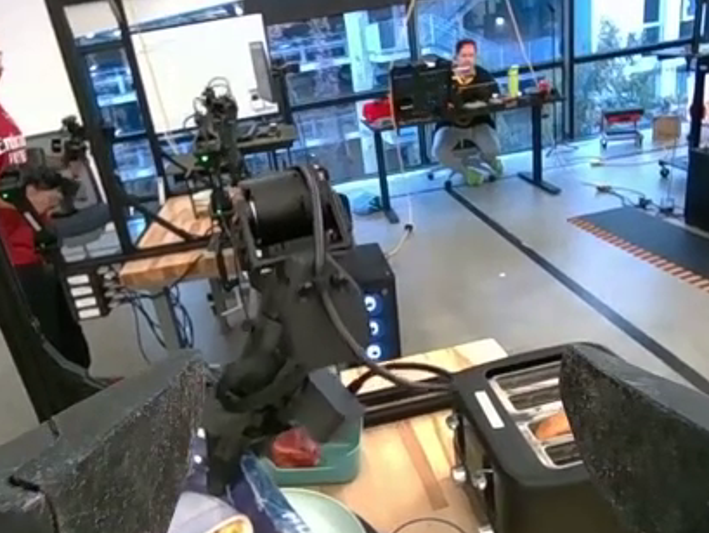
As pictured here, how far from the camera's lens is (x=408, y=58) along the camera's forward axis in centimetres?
438.1

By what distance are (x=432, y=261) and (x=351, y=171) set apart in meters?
1.233

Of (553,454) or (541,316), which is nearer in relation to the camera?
(553,454)

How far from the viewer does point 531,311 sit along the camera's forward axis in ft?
9.593

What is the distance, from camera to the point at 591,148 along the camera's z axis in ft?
15.147

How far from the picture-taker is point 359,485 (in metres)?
0.802

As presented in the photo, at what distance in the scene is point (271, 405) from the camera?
420 mm

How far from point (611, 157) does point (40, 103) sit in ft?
13.554

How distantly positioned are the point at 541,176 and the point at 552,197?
13.32 inches

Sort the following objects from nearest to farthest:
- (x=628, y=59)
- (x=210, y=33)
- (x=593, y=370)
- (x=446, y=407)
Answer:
1. (x=593, y=370)
2. (x=446, y=407)
3. (x=210, y=33)
4. (x=628, y=59)

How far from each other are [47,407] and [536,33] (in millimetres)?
4471

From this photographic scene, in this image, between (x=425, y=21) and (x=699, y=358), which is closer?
(x=699, y=358)

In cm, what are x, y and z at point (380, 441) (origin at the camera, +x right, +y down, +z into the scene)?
(4.1, 27.4, 88.5)

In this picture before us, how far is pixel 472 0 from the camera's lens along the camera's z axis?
14.063 ft

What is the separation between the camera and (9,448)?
0.066m

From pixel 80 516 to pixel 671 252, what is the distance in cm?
382.1

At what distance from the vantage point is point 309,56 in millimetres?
4209

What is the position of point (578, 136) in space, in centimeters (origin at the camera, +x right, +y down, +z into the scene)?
(178.0, -103.4, 458.6)

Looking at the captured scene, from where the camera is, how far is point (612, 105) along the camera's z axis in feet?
14.670

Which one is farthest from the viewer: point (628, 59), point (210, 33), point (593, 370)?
point (628, 59)

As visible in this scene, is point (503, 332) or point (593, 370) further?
point (503, 332)

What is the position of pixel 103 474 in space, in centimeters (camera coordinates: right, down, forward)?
(-3.1, 2.6, 6.9)

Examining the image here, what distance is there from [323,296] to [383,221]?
415.1 cm
